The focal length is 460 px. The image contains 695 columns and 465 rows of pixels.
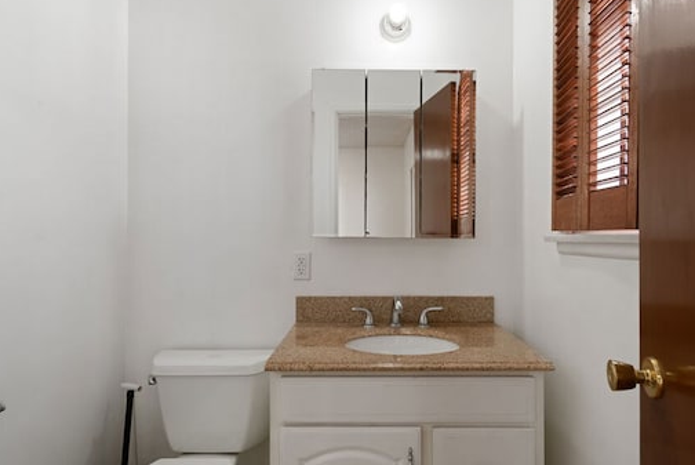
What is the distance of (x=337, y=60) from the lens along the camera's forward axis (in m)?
1.90

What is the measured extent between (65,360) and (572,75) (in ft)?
5.93

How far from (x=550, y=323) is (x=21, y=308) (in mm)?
1640

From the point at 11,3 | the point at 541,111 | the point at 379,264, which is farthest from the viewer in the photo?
the point at 379,264

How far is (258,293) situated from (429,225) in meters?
0.76

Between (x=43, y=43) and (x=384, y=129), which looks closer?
(x=43, y=43)

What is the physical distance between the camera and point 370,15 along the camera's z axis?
1894mm

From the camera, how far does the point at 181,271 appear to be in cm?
193

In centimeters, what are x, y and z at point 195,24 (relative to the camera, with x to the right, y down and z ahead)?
(-63, -86, 192)

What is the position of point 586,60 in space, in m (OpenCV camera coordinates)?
(0.62, -0.44, 1.14)

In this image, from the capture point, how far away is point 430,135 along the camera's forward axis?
6.00 feet

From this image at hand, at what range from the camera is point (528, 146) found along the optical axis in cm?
173

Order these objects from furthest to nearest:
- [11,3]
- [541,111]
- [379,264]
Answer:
1. [379,264]
2. [541,111]
3. [11,3]

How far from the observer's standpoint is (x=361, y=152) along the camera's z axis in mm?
1836

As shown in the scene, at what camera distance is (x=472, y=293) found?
1905 mm

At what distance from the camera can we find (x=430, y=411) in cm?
132

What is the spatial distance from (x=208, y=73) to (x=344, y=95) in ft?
1.89

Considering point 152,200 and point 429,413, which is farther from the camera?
point 152,200

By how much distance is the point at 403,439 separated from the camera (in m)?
1.32

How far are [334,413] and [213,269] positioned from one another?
34.2 inches

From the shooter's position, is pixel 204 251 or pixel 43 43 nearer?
pixel 43 43

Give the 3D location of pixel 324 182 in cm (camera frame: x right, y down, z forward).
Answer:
(-9, -20, 187)

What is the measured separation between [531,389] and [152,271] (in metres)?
1.51
